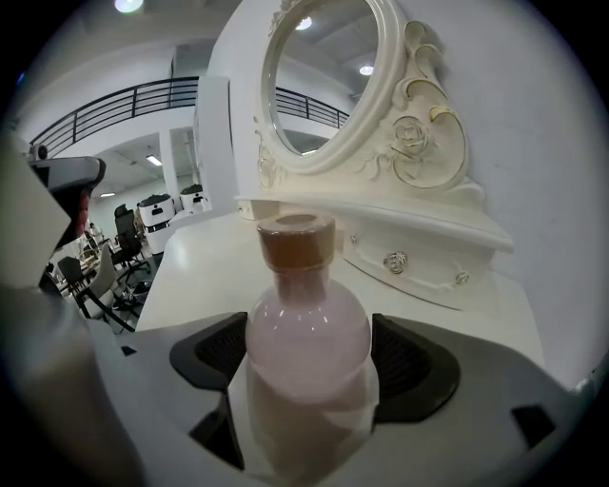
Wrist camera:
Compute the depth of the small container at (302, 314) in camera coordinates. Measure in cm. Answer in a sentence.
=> The z-distance from the camera to the small container at (302, 314) is 5.6 centimeters.
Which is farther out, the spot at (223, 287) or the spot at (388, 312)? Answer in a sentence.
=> For the spot at (223, 287) versus the spot at (388, 312), the deeper object is the spot at (223, 287).
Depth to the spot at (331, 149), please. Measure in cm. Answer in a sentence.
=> Measured from the camera, the spot at (331, 149) is 27.2 centimeters away.
